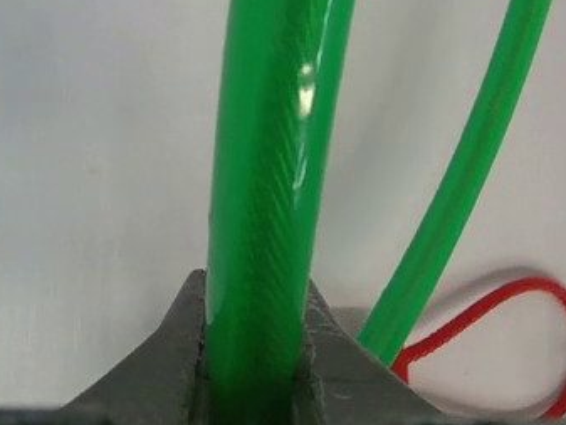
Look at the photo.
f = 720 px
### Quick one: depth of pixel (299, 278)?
Around 8 cm.

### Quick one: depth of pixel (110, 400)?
Around 8 cm.

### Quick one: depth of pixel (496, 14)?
Around 27 cm.

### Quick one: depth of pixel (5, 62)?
Around 18 cm.

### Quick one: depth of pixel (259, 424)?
Around 9 cm.

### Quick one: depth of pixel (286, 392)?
Around 9 cm.

